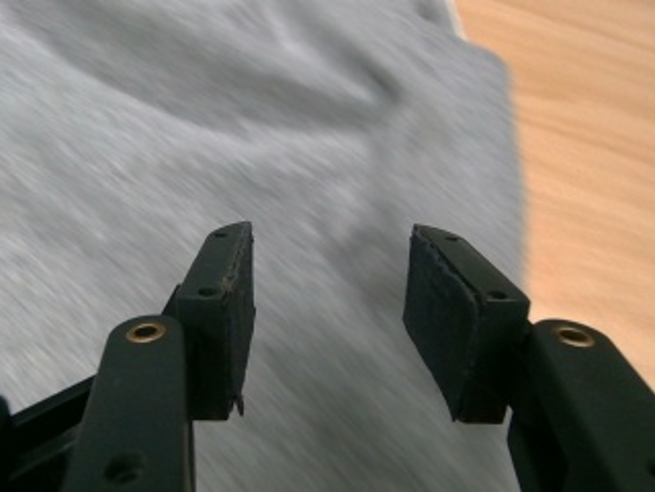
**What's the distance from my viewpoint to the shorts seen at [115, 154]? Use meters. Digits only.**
0.164

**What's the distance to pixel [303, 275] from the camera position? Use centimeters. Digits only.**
14.7

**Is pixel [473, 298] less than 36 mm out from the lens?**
no

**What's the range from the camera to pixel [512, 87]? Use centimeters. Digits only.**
20.0

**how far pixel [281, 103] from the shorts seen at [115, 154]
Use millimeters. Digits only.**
69

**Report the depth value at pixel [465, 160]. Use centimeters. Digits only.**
17.6

